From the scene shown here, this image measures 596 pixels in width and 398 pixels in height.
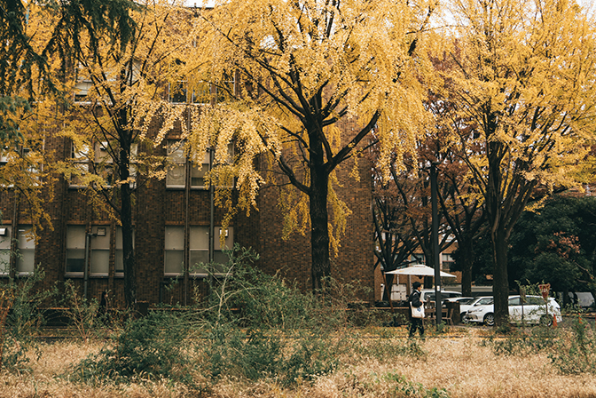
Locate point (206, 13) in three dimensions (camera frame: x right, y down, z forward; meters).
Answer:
(-2.50, -5.05, 16.61)

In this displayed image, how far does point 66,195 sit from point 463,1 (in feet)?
60.7

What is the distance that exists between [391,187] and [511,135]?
1717 centimetres

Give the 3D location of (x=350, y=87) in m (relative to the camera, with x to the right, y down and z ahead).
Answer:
(1.26, -2.69, 14.95)

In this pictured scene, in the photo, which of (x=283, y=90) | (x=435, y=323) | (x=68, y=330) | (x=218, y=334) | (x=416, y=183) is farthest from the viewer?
(x=416, y=183)

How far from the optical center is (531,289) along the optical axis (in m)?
13.5

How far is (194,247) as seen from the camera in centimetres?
2824

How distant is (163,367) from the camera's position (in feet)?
30.5

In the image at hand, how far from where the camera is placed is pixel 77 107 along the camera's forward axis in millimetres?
18949

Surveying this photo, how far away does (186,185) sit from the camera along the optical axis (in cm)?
2803

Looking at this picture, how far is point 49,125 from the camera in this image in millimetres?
20221

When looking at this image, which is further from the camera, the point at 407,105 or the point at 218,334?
the point at 407,105

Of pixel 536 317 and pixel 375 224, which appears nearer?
pixel 536 317

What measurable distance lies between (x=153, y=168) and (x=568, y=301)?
87.3 feet

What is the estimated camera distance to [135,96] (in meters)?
18.5

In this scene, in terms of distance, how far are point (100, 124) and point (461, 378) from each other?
14.7 m

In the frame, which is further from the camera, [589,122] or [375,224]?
[375,224]

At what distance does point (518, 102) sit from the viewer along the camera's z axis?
771 inches

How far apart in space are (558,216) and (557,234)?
1404 mm

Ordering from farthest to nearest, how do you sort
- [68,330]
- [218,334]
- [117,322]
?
[68,330]
[117,322]
[218,334]

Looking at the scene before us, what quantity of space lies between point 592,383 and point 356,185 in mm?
19139

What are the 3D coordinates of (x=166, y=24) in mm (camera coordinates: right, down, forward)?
(-4301, -5692, 19827)

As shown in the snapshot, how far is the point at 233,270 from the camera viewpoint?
11.5 m
